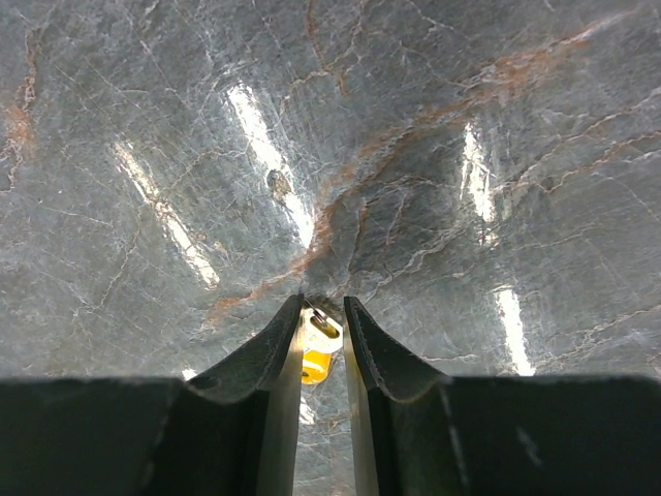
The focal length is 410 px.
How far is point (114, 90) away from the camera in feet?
0.420

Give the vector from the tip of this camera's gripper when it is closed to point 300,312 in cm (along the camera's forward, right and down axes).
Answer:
(0.0, -0.9, 0.3)

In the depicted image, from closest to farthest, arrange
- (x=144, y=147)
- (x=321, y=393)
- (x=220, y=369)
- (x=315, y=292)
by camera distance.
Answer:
(x=220, y=369) → (x=144, y=147) → (x=315, y=292) → (x=321, y=393)

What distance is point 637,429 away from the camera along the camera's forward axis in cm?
3.2

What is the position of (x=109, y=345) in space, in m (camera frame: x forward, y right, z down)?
(0.208, -0.114, 0.050)

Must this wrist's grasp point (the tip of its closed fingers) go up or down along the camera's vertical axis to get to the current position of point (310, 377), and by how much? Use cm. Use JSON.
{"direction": "down", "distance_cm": 4.0}

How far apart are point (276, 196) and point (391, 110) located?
4.9 centimetres

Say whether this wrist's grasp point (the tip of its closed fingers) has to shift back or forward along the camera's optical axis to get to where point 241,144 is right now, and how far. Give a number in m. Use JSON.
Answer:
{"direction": "back", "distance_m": 0.018}

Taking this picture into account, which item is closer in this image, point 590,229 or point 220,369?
point 220,369

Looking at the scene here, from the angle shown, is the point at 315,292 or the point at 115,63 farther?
the point at 315,292

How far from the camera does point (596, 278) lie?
0.135 metres

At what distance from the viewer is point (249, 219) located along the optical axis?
14.7 centimetres

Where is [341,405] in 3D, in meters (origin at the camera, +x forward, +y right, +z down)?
(0.201, 0.006, 0.078)

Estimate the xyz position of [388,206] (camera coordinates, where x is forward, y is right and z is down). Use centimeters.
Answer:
(13.4, 2.0, -1.4)

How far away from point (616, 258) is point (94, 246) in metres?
0.196

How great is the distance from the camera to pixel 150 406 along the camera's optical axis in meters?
0.036

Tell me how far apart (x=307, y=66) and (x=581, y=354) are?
14.5 cm

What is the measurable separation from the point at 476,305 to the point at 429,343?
27 millimetres

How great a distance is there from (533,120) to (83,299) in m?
0.200

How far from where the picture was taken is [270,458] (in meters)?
0.084

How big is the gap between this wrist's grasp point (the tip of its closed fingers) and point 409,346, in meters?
0.046

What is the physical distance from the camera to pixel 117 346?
20.8 cm

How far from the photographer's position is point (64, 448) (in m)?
0.031

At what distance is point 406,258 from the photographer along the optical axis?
0.145m

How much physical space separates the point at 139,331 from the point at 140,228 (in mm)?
64

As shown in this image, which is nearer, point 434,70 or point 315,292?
point 434,70

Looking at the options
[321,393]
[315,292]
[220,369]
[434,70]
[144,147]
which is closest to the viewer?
[220,369]
